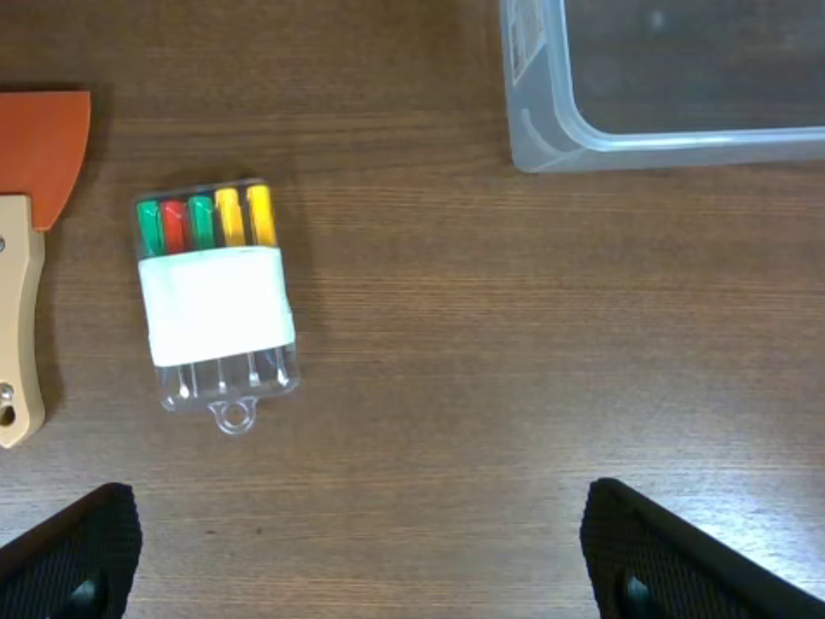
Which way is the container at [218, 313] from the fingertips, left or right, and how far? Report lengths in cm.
Approximately 7.1 centimeters left.
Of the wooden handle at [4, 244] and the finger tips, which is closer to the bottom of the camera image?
The finger tips are nearer the bottom of the camera image than the wooden handle at [4, 244].
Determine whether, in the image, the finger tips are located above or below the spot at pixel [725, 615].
The finger tips appear above the spot at pixel [725, 615] in the image.
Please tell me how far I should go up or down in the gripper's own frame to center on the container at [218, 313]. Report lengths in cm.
Shift 5.0 centimeters down.
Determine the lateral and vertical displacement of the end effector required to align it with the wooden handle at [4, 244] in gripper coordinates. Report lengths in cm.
Move 18.3 centimeters left and 2.2 centimeters down.
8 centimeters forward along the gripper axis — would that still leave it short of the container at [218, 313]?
yes
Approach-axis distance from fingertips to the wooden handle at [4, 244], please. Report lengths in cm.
Roughly 19.9 centimeters.
